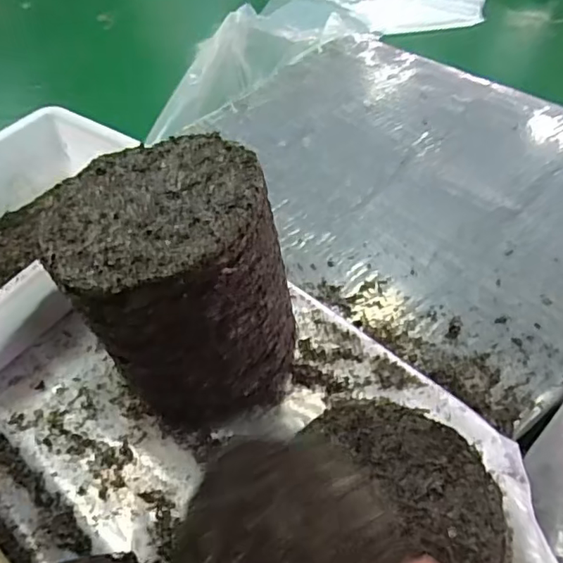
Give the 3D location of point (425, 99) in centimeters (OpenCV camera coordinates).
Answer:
(28.3, -35.8, 109.8)

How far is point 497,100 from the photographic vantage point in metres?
1.075

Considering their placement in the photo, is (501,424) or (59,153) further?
(59,153)

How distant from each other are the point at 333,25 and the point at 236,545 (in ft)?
4.423

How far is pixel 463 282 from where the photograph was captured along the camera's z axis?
0.802 m

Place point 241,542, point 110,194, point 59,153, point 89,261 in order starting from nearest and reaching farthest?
point 241,542
point 89,261
point 110,194
point 59,153

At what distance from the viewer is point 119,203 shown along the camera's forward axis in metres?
0.504

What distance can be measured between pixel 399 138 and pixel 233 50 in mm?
538

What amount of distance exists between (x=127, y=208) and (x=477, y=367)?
0.480 m

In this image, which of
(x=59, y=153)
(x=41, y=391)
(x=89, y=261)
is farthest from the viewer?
(x=59, y=153)

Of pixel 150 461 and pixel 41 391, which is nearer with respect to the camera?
pixel 150 461

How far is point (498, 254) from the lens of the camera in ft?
2.714

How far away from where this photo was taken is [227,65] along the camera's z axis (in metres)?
1.337

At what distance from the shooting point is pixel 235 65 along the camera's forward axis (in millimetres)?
1377

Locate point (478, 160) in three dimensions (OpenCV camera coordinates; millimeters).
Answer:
(339, -208, 962)

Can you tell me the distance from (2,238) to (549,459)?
746 millimetres

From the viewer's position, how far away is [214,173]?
50.5 cm

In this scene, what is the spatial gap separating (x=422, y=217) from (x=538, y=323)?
9.83 inches

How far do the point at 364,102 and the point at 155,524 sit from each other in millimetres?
869

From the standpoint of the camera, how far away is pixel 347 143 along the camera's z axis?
3.396ft

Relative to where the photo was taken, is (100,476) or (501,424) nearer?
(100,476)

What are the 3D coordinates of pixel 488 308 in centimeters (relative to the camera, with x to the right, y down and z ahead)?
(28.6, 3.7, 76.9)

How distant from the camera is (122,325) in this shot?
0.471 meters
